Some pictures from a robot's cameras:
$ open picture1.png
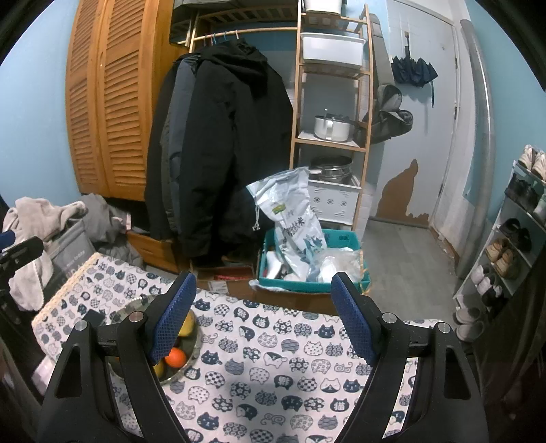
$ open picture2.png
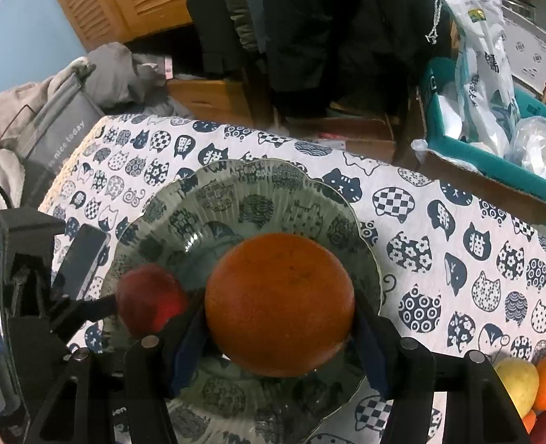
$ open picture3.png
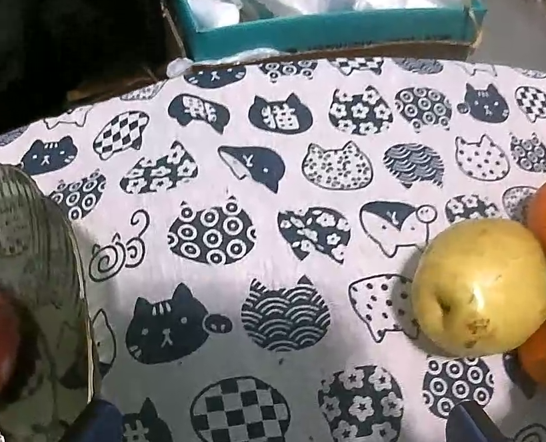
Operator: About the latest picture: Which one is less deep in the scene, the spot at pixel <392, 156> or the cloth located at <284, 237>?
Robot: the cloth located at <284, 237>
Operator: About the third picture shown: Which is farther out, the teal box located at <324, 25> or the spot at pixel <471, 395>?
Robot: the teal box located at <324, 25>
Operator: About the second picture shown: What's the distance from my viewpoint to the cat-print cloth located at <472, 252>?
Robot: about 17.8 centimeters
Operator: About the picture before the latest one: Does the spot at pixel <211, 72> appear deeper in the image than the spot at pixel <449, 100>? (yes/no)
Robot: yes
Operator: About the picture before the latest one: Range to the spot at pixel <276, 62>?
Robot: about 37.2 centimeters
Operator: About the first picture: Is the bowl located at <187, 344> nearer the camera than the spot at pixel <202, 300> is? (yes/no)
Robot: yes
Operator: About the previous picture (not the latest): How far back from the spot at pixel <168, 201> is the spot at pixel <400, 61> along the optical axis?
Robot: about 7.4 centimeters
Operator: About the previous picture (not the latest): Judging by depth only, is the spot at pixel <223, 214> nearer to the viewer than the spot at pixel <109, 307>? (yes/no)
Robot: no
